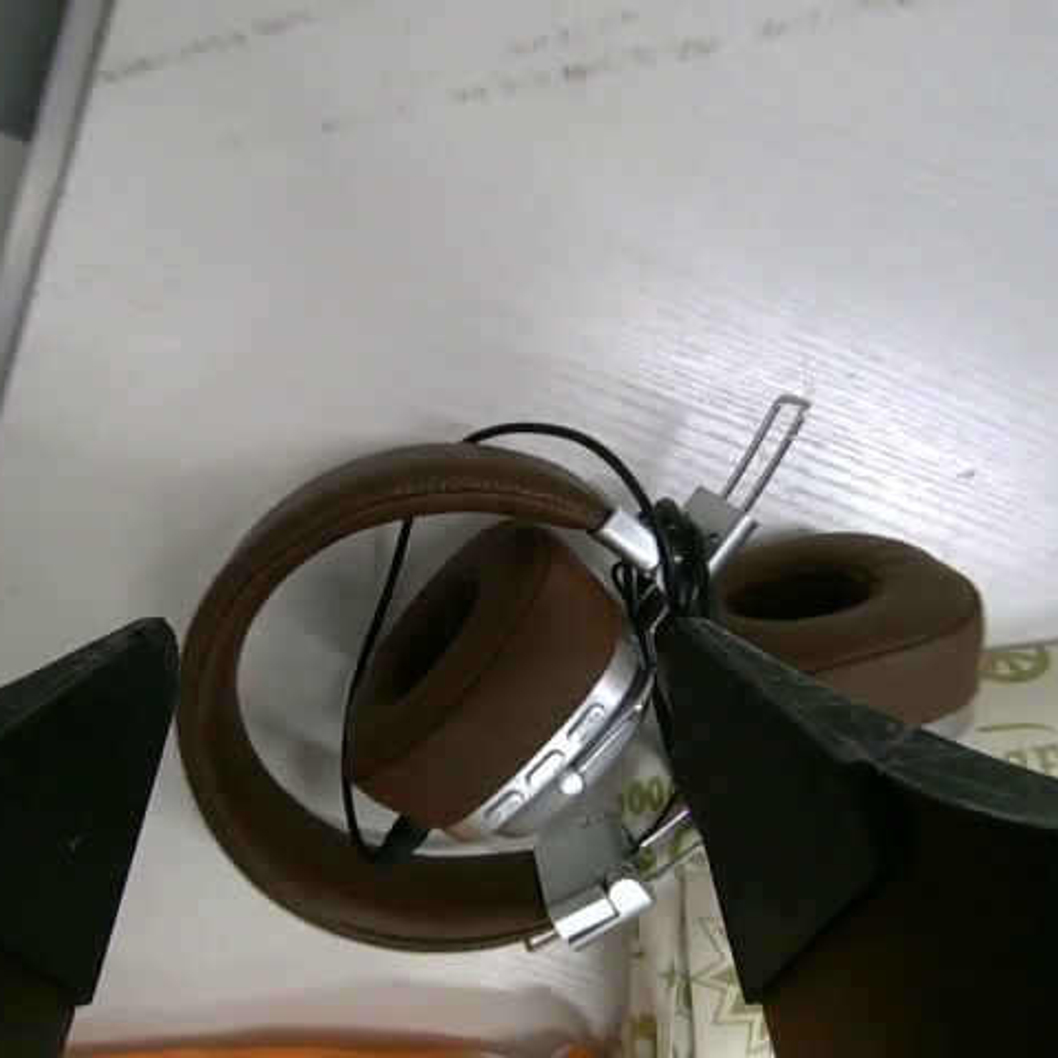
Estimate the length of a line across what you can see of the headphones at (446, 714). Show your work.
Real size ~ 14.2 cm
Endpoints: (228, 852), (752, 522)
Apparent size = sqrt((752 - 228)**2 + (852 - 522)**2) = 619 px
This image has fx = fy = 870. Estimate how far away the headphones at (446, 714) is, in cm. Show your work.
Distance = focal length * real size / apparent size = 870 * 14.2 / 619 = 20.0 cm
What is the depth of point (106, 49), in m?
0.22
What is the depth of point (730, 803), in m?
0.11
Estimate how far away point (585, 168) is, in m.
0.23
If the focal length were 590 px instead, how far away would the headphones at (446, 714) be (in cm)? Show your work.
Distance = focal length * real size / apparent size = 590 * 14.2 / 619 = 13.5 cm
